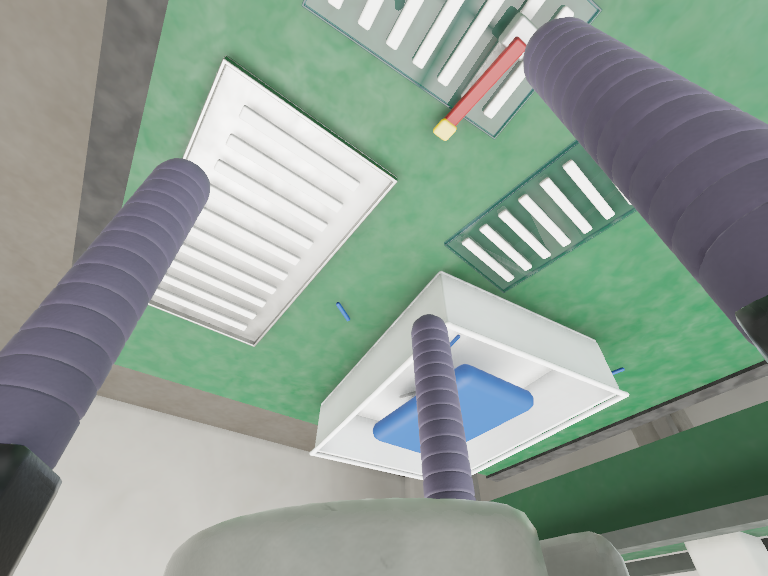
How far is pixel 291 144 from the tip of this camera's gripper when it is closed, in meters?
0.47

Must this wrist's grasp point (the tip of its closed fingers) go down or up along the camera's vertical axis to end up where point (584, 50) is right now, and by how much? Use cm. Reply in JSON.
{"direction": "up", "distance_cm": 1.7}

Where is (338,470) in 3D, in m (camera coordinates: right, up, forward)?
(-0.381, -1.530, 3.198)

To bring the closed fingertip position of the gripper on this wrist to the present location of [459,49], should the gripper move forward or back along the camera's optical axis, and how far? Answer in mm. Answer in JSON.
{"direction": "forward", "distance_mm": 332}

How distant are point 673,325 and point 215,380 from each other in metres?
1.12

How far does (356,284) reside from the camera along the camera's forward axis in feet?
2.53

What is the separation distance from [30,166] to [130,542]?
82.33 inches

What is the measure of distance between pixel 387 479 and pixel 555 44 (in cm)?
376.7

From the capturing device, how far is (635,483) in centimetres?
134.7

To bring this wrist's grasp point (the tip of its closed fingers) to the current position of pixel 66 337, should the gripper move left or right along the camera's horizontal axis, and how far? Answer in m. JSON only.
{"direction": "left", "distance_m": 0.059}

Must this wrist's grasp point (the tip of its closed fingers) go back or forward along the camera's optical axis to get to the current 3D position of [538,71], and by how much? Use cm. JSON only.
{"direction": "back", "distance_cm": 4.9}

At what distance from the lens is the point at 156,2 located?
1.477ft

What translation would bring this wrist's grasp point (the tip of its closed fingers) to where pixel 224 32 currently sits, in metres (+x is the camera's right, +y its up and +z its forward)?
(-0.197, 0.286, 0.333)

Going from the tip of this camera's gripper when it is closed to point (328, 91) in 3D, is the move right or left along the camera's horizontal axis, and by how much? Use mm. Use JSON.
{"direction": "left", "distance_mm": 75}

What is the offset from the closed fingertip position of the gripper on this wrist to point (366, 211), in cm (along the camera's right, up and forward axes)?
(-2.9, 9.8, 49.9)

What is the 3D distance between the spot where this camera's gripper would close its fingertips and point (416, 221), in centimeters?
53.5

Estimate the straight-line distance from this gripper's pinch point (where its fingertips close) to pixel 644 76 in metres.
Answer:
0.09

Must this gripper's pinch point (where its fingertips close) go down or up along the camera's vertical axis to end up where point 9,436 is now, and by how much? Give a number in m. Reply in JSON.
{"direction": "down", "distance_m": 0.052}

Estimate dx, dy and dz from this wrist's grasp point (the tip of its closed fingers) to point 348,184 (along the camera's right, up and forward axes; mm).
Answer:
(-56, 132, 460)

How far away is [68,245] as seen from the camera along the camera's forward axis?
165.4cm
